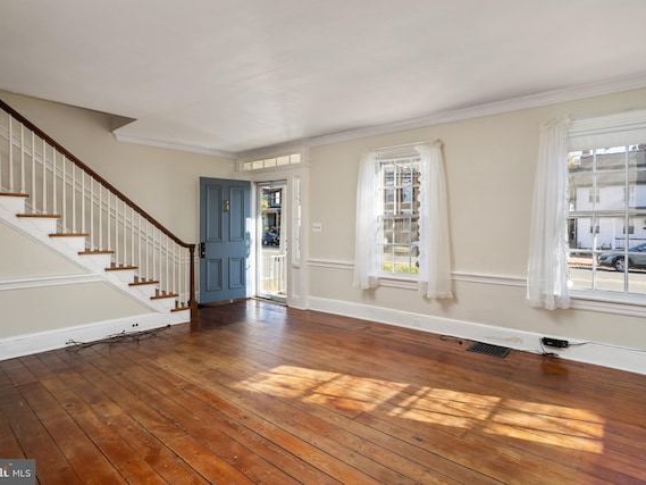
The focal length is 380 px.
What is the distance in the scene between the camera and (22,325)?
392cm

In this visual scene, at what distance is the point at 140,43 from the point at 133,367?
2.87 m

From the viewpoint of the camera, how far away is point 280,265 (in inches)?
304

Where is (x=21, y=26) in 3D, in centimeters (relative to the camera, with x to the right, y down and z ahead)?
(-214, -153, 264)

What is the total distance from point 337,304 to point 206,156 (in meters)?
3.55

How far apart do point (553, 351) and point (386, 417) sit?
2321mm

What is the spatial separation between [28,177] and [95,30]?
117 inches

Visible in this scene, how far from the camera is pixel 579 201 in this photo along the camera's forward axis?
3913mm

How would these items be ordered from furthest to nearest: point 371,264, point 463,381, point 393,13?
point 371,264 → point 463,381 → point 393,13

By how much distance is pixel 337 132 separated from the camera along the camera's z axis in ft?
18.2

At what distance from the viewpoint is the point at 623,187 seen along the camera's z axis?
3.68m

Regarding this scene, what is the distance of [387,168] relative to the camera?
534 cm

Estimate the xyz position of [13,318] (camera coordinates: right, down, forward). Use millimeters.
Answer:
(-3213, 789, 3866)

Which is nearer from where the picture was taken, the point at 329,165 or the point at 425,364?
the point at 425,364

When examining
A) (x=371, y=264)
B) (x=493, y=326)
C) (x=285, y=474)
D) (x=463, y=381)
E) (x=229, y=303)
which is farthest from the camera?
(x=229, y=303)

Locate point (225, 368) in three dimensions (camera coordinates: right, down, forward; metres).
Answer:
(-0.94, 1.21, 3.61)

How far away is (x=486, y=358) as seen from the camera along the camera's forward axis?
3.92 meters

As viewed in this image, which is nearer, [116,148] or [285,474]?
[285,474]

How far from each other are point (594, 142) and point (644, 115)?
418 millimetres

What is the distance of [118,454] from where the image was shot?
7.33ft

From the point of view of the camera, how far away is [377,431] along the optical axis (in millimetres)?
2526

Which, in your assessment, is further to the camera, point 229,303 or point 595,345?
point 229,303

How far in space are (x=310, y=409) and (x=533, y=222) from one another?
116 inches
